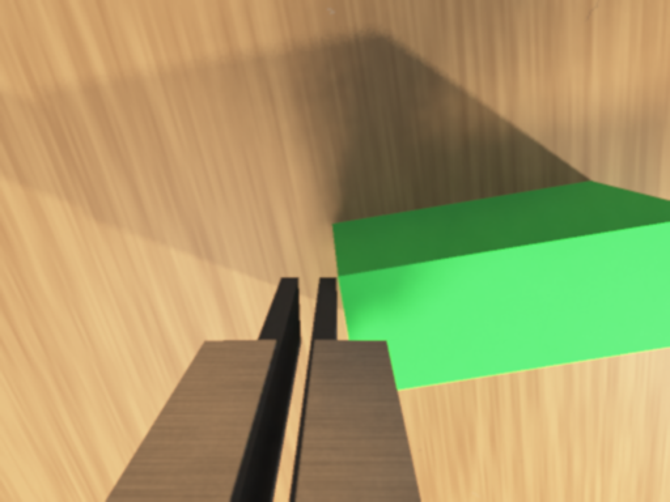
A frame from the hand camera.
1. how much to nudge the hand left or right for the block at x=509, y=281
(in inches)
Right: 2.3 inches
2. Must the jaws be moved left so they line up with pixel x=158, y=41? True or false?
True
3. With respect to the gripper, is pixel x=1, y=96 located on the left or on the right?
Left
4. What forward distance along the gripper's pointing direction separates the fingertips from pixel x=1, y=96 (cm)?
3.9 centimetres
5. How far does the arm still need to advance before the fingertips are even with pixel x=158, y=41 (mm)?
42 millimetres
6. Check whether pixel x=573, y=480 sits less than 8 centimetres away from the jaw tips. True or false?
False
